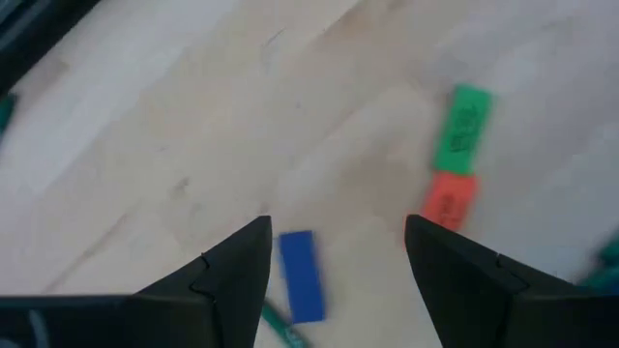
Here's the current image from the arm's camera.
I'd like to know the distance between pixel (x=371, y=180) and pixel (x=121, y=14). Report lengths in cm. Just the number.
18.4
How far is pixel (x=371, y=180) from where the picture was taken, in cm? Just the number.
17.6
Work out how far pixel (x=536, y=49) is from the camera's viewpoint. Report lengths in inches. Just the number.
6.6
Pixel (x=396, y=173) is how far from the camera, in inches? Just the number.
6.9
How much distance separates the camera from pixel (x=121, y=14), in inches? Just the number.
7.5
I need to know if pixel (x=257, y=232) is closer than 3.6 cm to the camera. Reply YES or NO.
NO
